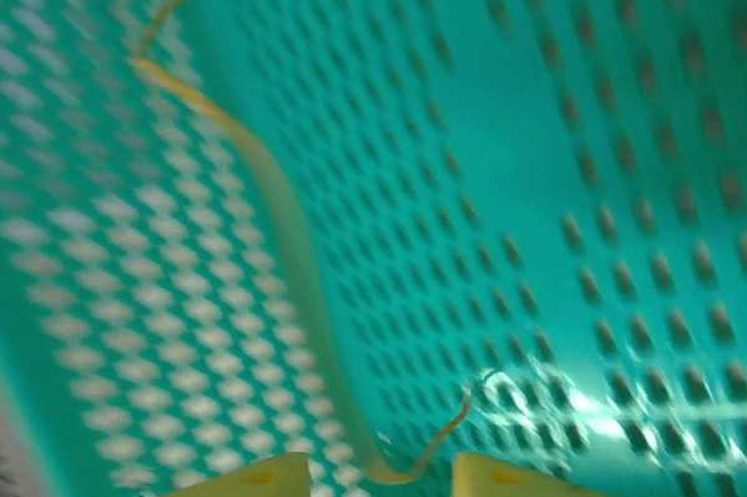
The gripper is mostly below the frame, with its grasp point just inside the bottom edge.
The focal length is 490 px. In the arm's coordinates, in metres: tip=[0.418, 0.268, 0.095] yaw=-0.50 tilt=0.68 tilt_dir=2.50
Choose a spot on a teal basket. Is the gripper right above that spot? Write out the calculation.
Teal basket: pixel (533, 173)
Spot straight below the gripper: (534, 341)
Offset right in the picture: about -0.005 m
Offset up in the picture: about 0.049 m
Picture right, in the arm's axes = (cos(yaw), sin(yaw)) = (cos(-0.50), sin(-0.50)) = (0.878, -0.479)
Picture up, in the arm's axes = (-sin(yaw), cos(yaw)) = (0.479, 0.878)
Move = offset right * picture right + offset up * picture up = -0.005 * (0.878, -0.479) + 0.049 * (0.479, 0.878) = (0.019, 0.045) m
New position = tip + move = (0.418, 0.268) + (0.019, 0.045) = (0.437, 0.313) m
Length of the move = sqrt(0.019^2 + 0.045^2) = 0.049 m
Lined up (within 0.02 m)? 0.049 >= 0.02, so no
